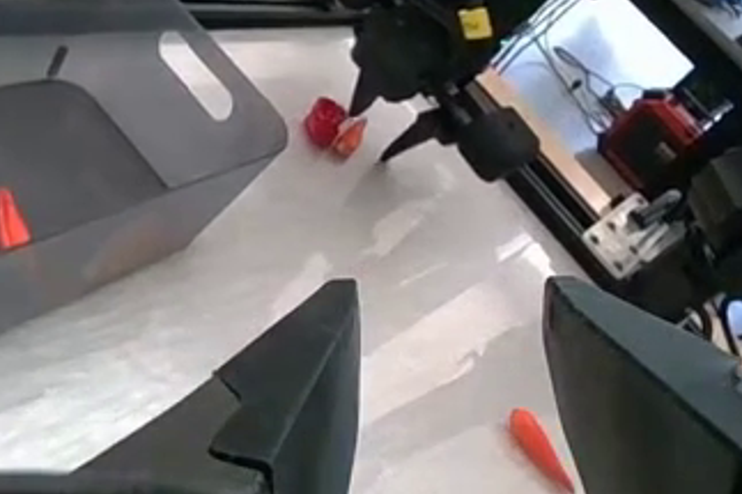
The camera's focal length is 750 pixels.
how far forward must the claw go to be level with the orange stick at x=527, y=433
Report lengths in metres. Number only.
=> 0.269
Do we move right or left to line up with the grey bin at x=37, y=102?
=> left
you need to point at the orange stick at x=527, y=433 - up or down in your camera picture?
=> down
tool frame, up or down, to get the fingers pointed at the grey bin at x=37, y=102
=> down
